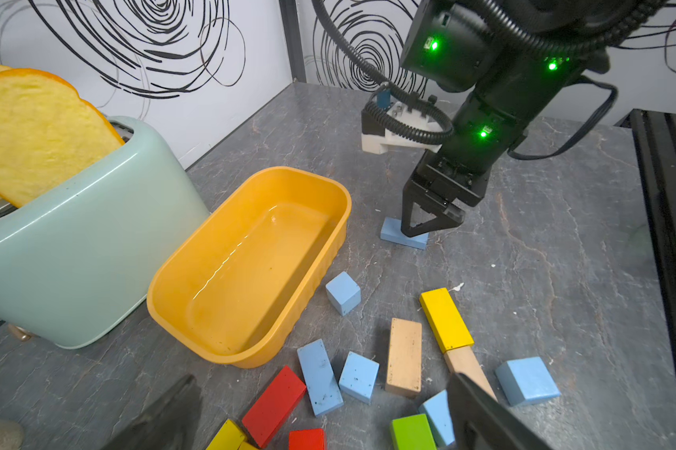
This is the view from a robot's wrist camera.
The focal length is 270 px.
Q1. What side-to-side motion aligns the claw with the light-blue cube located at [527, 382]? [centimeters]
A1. About 17.6 cm right, I think.

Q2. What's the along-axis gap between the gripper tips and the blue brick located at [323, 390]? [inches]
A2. Roughly 3.9 in ahead of the tips.

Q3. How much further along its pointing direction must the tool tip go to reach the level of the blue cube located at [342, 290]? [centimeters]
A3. The blue cube located at [342, 290]: 17.6 cm.

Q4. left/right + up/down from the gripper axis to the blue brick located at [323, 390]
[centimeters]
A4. The alignment correction needed for the blue brick located at [323, 390] in the gripper's own frame is 0.1 cm right and 15.7 cm down.

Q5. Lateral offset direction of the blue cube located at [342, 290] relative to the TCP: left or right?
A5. The answer is right.

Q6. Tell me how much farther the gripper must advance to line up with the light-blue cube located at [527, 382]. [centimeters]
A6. I'd say 8.5 cm.

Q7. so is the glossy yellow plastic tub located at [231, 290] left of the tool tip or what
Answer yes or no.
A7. Yes

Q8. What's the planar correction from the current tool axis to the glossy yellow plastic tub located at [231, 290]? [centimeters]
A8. It's 11.9 cm left and 13.5 cm down in the gripper's frame.

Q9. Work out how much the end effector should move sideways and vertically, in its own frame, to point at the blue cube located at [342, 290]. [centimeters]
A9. The sideways and vertical offset from the gripper's axis to the blue cube located at [342, 290] is 2.2 cm right and 10.6 cm down.

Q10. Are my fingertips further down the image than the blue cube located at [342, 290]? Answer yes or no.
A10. Yes.

